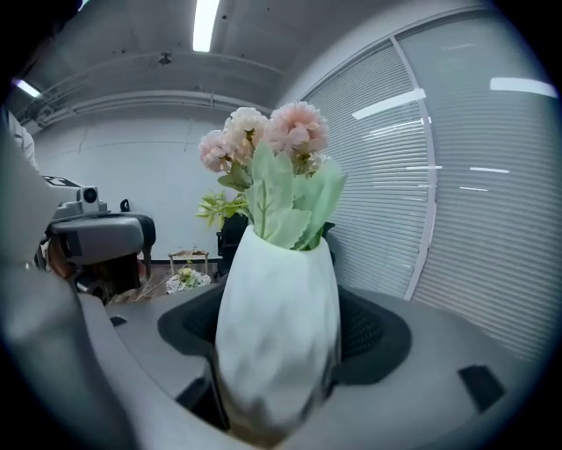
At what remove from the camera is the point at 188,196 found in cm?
195.4

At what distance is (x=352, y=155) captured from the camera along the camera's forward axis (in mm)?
715

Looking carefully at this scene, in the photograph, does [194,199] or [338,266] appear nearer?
[338,266]

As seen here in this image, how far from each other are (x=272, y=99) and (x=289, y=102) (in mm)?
827

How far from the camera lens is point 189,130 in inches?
69.93

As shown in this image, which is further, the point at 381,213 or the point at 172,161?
the point at 172,161

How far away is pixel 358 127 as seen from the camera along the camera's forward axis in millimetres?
649

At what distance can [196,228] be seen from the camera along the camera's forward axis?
2067 millimetres

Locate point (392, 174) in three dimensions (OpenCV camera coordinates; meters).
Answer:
(0.538, -0.229, 0.518)

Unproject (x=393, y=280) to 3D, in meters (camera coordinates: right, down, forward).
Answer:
(0.542, 0.288, 0.498)

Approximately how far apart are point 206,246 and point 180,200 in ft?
3.007

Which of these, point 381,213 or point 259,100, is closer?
point 381,213

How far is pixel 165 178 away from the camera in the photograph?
175.4 cm

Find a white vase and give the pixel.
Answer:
[276, 325]

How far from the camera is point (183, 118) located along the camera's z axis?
1.680 metres

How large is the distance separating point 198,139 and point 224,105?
738 millimetres

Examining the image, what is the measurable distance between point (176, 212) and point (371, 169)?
261.8 centimetres

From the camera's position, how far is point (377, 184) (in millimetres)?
592
